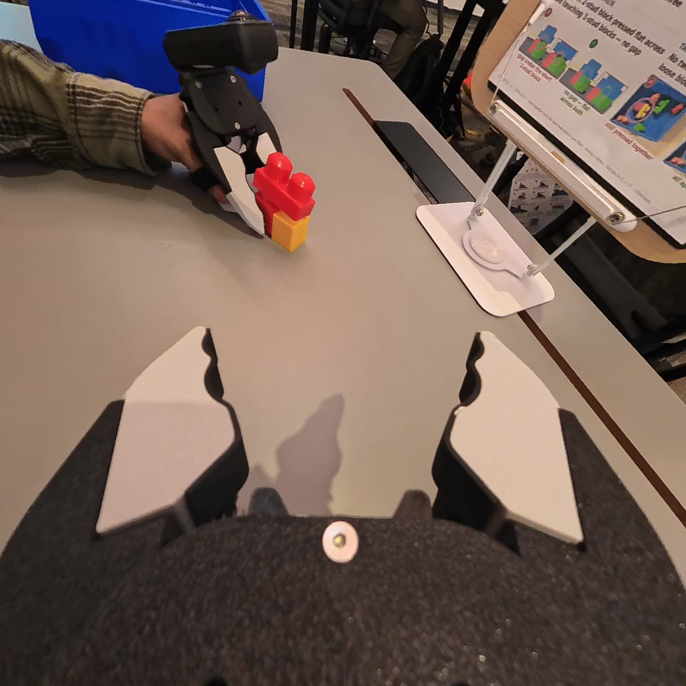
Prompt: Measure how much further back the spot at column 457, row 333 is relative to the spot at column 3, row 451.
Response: about 0.168m

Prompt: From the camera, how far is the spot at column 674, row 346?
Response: about 0.852m

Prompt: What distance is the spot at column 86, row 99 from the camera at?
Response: about 0.276m

